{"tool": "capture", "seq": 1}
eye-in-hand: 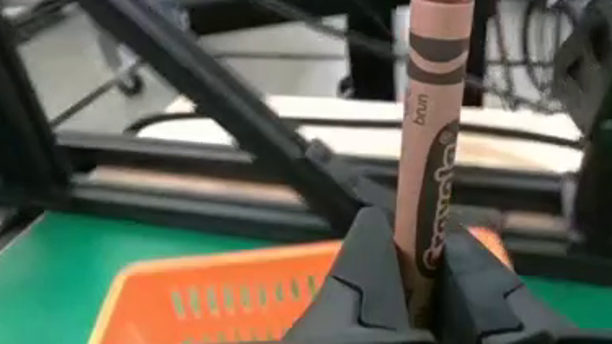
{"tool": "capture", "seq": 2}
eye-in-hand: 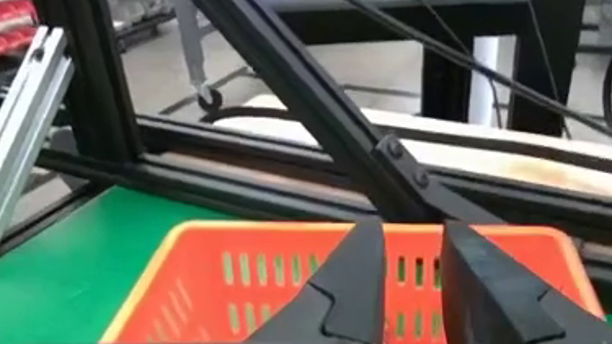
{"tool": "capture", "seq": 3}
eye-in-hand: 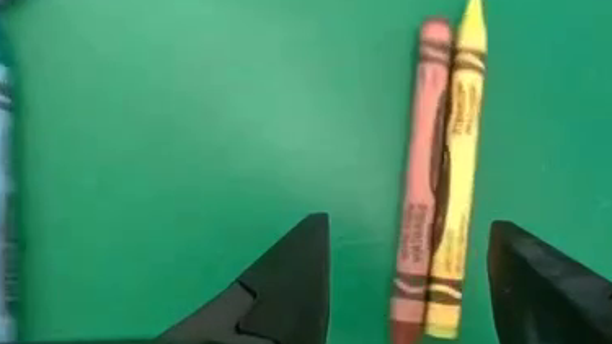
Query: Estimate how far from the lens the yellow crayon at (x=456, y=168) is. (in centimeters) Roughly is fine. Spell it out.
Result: Twelve centimetres
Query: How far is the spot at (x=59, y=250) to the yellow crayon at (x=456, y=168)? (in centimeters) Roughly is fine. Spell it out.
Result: Nine centimetres
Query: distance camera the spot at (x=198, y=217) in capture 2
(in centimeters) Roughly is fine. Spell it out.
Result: Thirty-two centimetres
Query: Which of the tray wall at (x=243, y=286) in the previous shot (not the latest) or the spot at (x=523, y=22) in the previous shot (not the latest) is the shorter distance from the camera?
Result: The tray wall at (x=243, y=286) in the previous shot (not the latest)
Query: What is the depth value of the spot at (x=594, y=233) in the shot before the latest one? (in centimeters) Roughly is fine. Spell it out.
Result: Twenty-six centimetres
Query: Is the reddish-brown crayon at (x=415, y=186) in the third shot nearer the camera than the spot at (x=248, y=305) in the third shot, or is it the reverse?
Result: The spot at (x=248, y=305) in the third shot
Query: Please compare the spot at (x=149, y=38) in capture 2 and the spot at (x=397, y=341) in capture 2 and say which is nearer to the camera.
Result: The spot at (x=397, y=341) in capture 2
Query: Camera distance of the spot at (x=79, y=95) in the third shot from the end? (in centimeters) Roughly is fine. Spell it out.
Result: Two hundred thirty-two centimetres
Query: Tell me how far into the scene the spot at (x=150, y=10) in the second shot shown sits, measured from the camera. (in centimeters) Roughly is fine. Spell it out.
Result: Three hundred thirty-seven centimetres
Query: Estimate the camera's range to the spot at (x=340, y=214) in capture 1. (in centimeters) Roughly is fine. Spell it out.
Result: Twenty-eight centimetres
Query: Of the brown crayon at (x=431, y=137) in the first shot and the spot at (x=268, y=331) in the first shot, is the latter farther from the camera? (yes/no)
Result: Yes
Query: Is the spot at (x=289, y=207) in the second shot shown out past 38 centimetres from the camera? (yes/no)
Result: No
